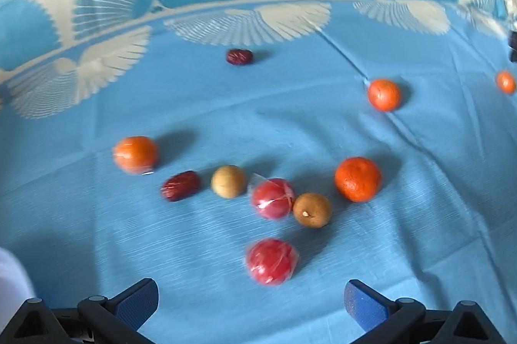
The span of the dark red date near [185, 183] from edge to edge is 0.020m.
